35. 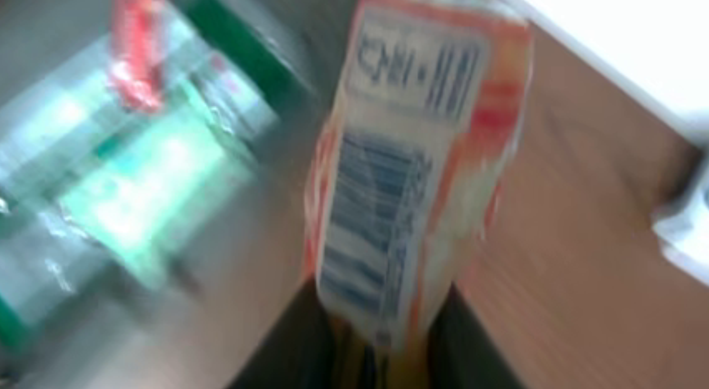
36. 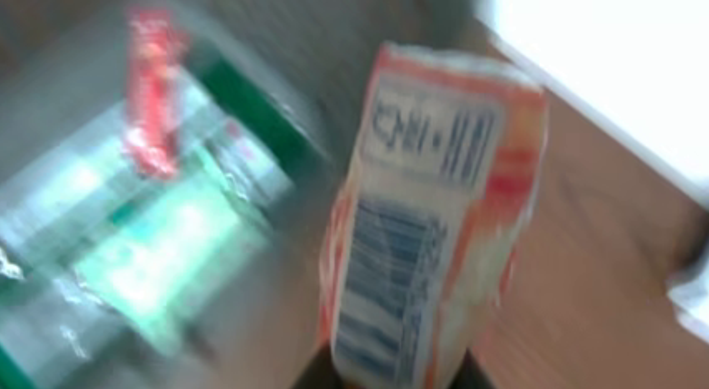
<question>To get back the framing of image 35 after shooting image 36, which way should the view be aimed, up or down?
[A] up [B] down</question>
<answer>B</answer>
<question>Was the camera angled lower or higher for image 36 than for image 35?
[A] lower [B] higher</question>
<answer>B</answer>
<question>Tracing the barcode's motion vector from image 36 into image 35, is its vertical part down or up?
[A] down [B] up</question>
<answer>B</answer>
